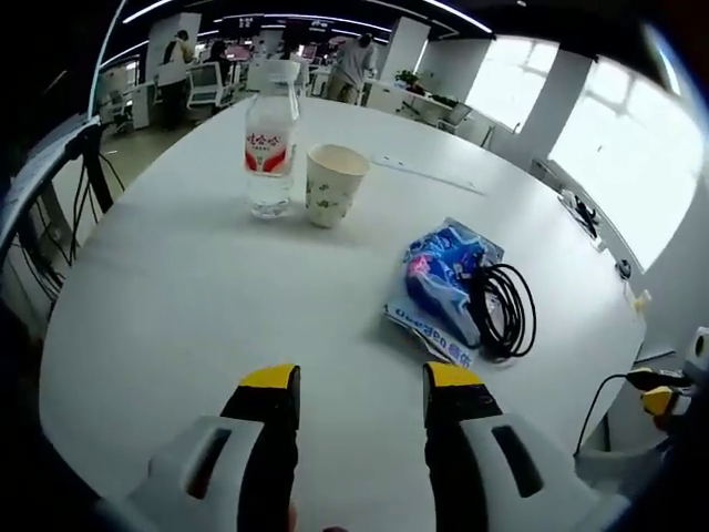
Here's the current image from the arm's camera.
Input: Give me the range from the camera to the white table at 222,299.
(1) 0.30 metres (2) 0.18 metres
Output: (2)
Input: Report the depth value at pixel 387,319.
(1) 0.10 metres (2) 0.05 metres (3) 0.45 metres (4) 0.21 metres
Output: (4)
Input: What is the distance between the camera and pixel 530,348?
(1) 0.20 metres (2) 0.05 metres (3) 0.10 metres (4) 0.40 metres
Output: (1)
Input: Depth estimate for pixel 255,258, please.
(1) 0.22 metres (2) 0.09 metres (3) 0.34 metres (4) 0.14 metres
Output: (1)
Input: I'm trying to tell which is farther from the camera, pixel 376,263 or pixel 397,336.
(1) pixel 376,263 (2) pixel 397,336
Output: (1)
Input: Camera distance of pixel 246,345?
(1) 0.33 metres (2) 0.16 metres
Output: (2)
